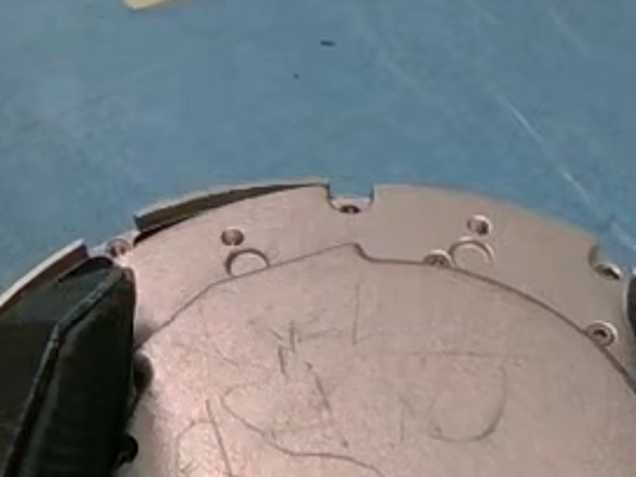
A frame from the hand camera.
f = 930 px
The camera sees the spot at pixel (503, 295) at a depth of 0.102 m.
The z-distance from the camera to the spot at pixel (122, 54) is 0.210 m.
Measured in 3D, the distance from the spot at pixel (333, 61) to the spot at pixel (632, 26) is 0.071 m.
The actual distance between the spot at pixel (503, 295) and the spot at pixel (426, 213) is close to 0.019 m.
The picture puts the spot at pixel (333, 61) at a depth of 0.209 m.
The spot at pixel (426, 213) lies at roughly 0.117 m from the camera.
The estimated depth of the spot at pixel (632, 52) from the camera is 0.211 m.
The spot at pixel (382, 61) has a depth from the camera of 0.209 m.
